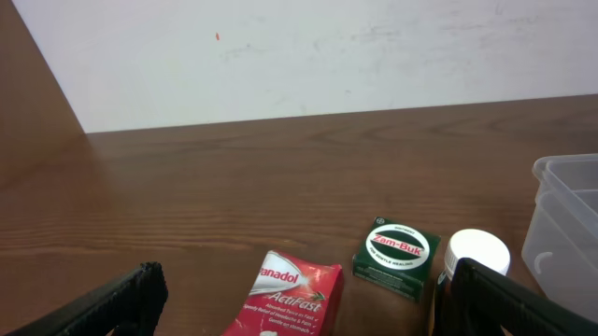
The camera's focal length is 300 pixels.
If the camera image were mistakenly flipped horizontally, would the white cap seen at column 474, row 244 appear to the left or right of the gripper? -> left
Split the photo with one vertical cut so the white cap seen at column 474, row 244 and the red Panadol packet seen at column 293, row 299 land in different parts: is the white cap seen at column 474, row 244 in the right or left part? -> right
